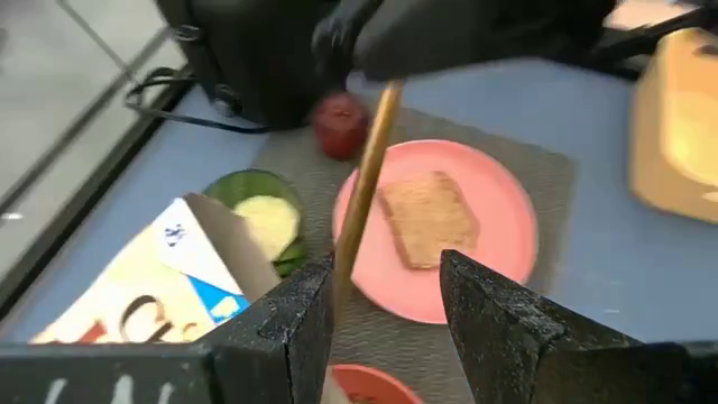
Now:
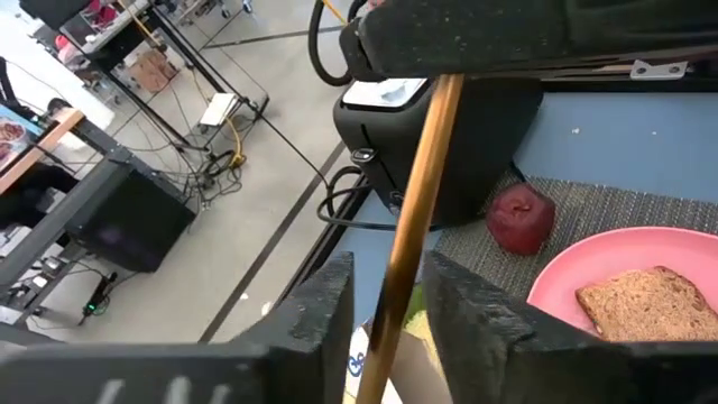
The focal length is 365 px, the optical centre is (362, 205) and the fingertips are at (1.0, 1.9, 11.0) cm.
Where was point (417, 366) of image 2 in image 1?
[242, 240]
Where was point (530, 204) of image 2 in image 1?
[351, 111]
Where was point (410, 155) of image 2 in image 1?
[243, 47]
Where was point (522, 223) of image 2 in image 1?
[343, 127]
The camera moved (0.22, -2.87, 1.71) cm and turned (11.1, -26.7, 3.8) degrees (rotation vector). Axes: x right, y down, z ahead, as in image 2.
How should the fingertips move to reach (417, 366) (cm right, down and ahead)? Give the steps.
In image 1: (242, 240)
Lens distortion: small
Corrected for the turn = (242, 240) rotated by (-11.1, 26.7, -3.8) degrees = (421, 314)
Parallax in y = 314 - 366 = -52 px
Pixels from centre = 314 - 205 = 109 px
Depth = (focal length × move down - pixels from centre × move ahead) / parallax = (365 × (-2.87) - 109 × 1.71) / (-52) = (-1047.55 - 186.39) / (-52) = -1233.94 / (-52) = 23.7 cm
Right of the camera ≈ 3.7 cm
Down from the camera ≈ 10.6 cm
Offset = (right, down, depth) - fingertips = (3.7, 10.6, 23.7) - (1.0, 1.9, 11.0) = (2.7, 8.7, 12.7) cm
Between the fingers? no
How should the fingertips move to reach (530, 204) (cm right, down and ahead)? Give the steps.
In image 1: (351, 111)
Lens distortion: small
Corrected for the turn = (351, 111) rotated by (-11.1, 26.7, -3.8) degrees = (525, 174)
Parallax in y = 174 - 204 = -30 px
Pixels from centre = 174 - 205 = -31 px
Depth = (focal length × move down - pixels from centre × move ahead) / parallax = (365 × (-2.87) - (-31) × 1.71) / (-30) = (-1047.55 - (-53.01)) / (-30) = -994.54 / (-30) = 33.2 cm
Right of the camera = (x - centre x) × depth / focal length = (530 - 362) × 33.2 / 365 = 15.3 cm
Down from the camera = (y - centre y) × depth / focal length = (204 - 205) × 33.2 / 365 = -0.1 cm
Offset = (right, down, depth) - fingertips = (15.3, -0.1, 33.2) - (1.0, 1.9, 11.0) = (14.3, -2.0, 22.2) cm
Between the fingers? no
